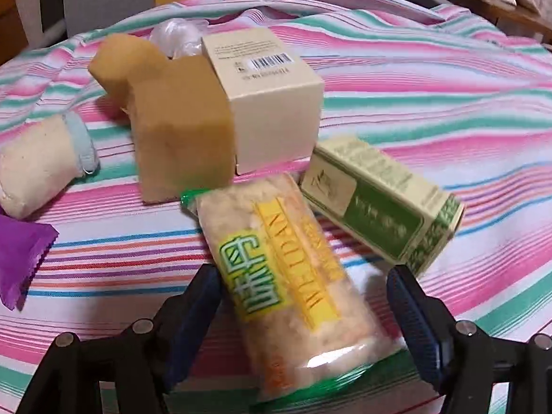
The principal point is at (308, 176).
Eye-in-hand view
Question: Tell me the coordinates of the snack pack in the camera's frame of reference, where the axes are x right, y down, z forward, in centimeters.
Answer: (-0.4, 3.3, 10.2)

